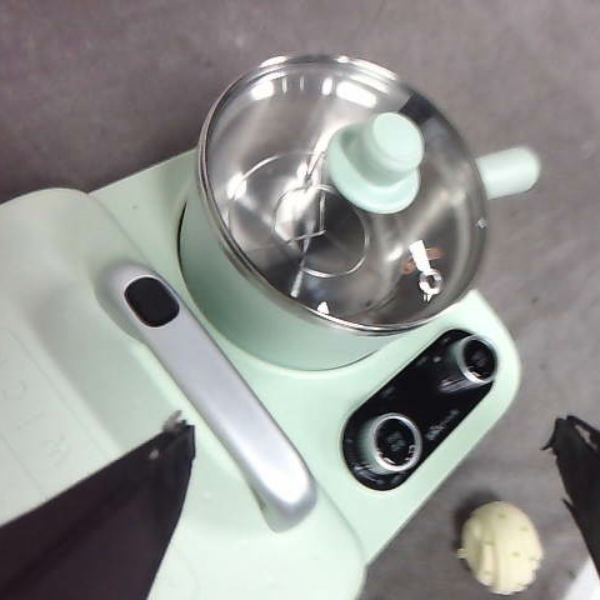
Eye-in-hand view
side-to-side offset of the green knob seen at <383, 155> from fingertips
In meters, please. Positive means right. +0.002
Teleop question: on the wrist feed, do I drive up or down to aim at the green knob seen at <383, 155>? up
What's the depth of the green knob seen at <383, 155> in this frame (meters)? 0.251
